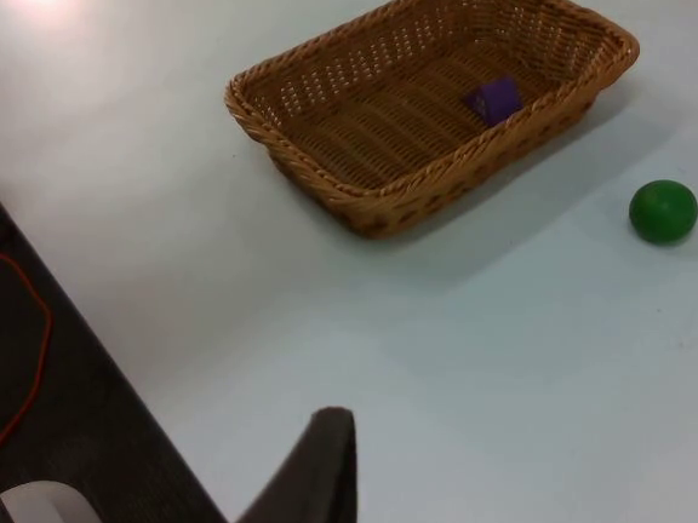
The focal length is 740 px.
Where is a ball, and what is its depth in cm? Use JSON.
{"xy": [663, 208], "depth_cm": 50.4}
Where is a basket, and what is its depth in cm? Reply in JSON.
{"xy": [359, 115], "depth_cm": 63.2}
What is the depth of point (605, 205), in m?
0.557
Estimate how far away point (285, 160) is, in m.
0.515
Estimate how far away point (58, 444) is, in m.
1.266
